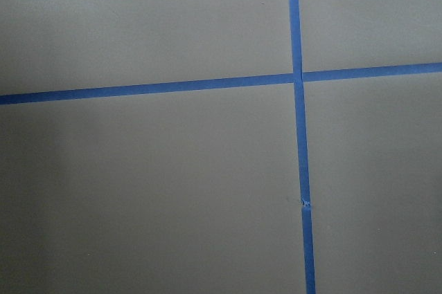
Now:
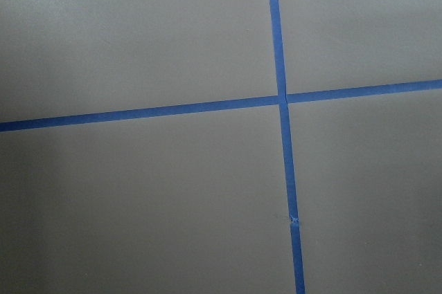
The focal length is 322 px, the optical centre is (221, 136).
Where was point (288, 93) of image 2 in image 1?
[304, 71]
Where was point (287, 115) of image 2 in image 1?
[302, 94]
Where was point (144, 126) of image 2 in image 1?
[152, 103]
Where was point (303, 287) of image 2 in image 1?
[313, 273]
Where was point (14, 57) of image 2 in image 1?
[16, 26]
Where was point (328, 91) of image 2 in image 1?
[345, 70]
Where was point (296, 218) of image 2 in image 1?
[308, 202]
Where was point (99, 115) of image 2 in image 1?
[104, 90]
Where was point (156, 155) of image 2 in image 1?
[163, 133]
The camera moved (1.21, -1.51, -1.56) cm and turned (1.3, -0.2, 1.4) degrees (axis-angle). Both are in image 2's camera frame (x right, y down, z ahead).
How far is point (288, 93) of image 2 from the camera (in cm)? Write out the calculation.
Match in image 1: (304, 71)
Lens distortion: small
Without the rotation = (304, 71) rotated by (-1.3, 0.2, -1.4) degrees = (303, 77)
Shift in y = 77 - 93 = -16 px
Pixels from centre = 77 - 136 = -59 px
Depth = (focal length × move down - pixels from centre × move ahead) / shift = (322 × (-1.51) - (-59) × (-1.56)) / (-16) = (-486.22 - 92.04) / (-16) = -578.26 / (-16) = 36.1 cm
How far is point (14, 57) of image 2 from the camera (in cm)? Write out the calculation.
Match in image 1: (16, 26)
Lens distortion: small
Without the rotation = (16, 26) rotated by (-1.3, 0.2, -1.4) degrees = (17, 39)
Shift in y = 39 - 57 = -18 px
Pixels from centre = 39 - 136 = -97 px
Depth = (focal length × move down - pixels from centre × move ahead) / shift = (322 × (-1.51) - (-97) × (-1.56)) / (-18) = (-486.22 - 151.32) / (-18) = -637.54 / (-18) = 35.4 cm
